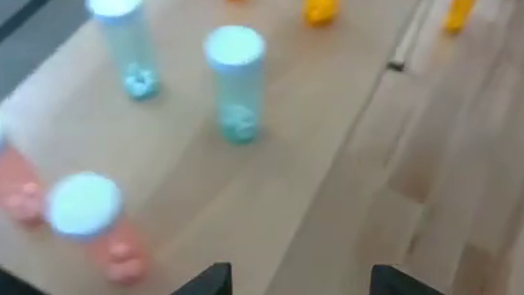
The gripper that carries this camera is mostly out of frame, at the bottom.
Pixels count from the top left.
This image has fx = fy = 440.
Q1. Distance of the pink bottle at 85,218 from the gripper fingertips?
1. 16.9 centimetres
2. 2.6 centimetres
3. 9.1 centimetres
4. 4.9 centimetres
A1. 3. 9.1 centimetres

